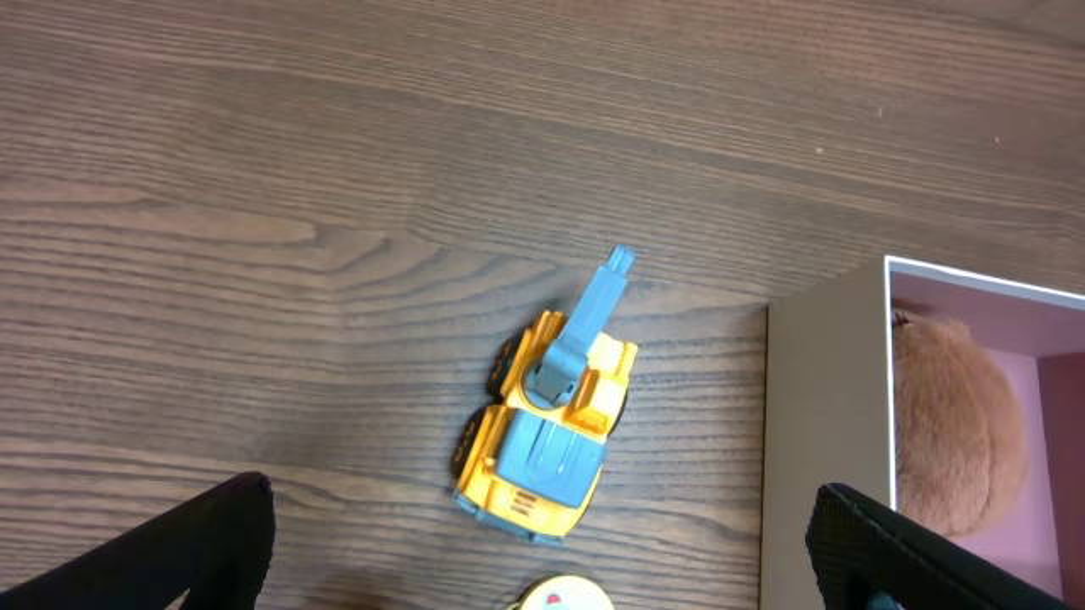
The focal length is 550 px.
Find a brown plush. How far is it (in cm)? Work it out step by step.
Pixel: (962, 458)
Opposite edges: (958, 322), (964, 534)
Span in the image = √((964 - 958)² + (534 - 322)²) = 212 px
Physical span ≈ 9.7 cm
Distance = focal length × physical span / span in the image = 550 × 9.7 / 212 = 25.2 cm
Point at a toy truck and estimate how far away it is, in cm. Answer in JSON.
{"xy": [529, 456], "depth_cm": 21.4}
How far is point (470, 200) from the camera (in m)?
0.309
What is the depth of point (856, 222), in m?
0.353
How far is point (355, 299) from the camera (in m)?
0.284
